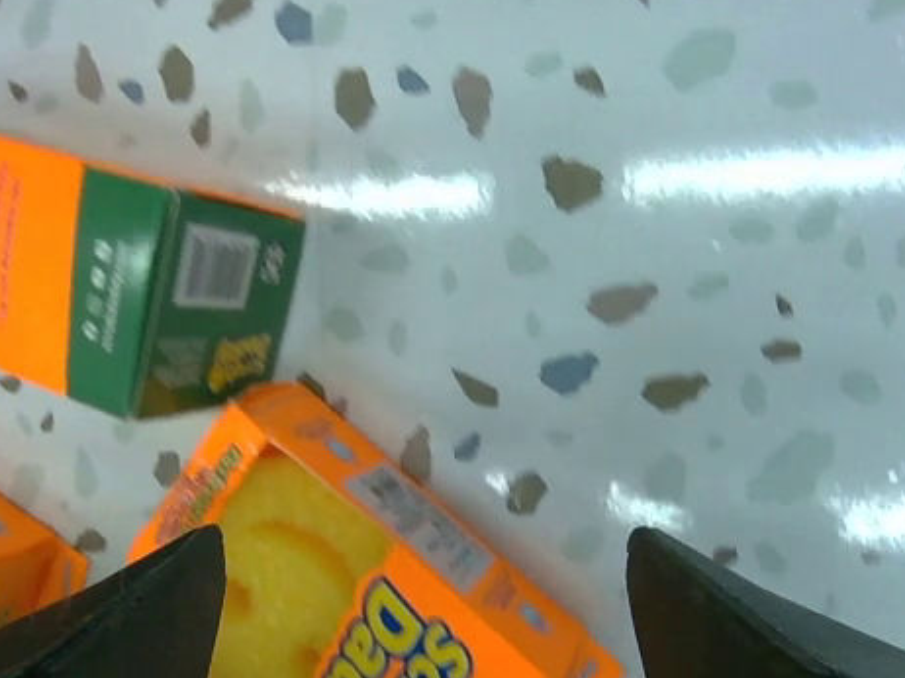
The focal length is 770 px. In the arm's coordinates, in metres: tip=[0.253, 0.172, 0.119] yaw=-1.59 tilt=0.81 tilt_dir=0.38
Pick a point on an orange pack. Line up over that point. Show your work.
Orange pack: pixel (451, 673)
Where the gripper would land: (554, 465)
Offset right in the picture ≈ -0.020 m
Offset up in the picture ≈ -0.057 m
Picture right, in the arm's axes = (cos(yaw), sin(yaw)) = (cos(-1.59), sin(-1.59)) = (-0.019, -1.000)
Picture up, in the arm's axes = (-sin(yaw), cos(yaw)) = (1.000, -0.019)
Move = offset right × picture right + offset up × picture up = -0.020 × (-0.019, -1.000) + (-0.057) × (1.000, -0.019) = (-0.057, 0.021) m
New position = tip + move = (0.253, 0.172) + (-0.057, 0.021) = (0.196, 0.193) m
Length of the move = √((-0.057)² + 0.021²) = 0.061 m
Already lined up (within 0.02 m)? 0.061 ≥ 0.02, so no
